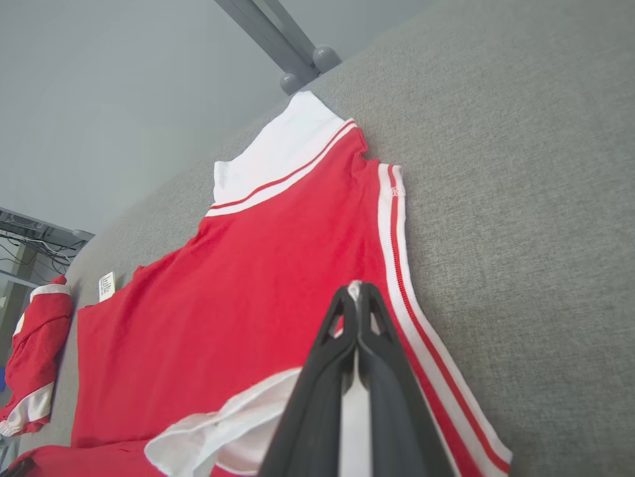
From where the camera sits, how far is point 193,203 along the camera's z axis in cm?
36.2

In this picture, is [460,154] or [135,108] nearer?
[460,154]

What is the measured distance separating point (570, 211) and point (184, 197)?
0.363 metres

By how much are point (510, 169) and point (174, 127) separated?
713 millimetres

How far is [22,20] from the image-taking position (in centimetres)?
52.8

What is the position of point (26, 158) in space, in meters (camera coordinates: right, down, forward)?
(-0.671, -0.183, 0.819)

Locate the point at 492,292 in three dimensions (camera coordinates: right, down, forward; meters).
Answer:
(0.079, 0.024, 0.138)

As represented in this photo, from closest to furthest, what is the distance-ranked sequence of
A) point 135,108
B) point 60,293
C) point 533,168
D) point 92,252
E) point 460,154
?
point 533,168 → point 460,154 → point 60,293 → point 92,252 → point 135,108

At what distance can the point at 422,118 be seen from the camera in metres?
0.204

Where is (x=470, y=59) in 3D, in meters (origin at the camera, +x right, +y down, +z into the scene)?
(0.096, -0.112, 0.202)

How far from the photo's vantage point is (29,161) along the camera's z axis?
0.827m

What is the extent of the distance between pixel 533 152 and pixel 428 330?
3.95 inches

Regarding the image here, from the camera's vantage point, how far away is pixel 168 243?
1.174 feet

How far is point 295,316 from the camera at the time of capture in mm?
196

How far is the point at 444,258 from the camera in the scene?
157 mm

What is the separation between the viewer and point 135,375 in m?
0.292

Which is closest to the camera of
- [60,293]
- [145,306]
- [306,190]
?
[306,190]

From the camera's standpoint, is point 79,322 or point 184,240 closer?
point 184,240

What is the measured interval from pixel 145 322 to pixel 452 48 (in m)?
0.331

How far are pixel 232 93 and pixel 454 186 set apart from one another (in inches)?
22.56

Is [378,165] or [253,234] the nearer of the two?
[378,165]

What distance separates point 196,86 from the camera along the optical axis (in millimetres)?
631

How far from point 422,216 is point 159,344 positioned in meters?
0.240
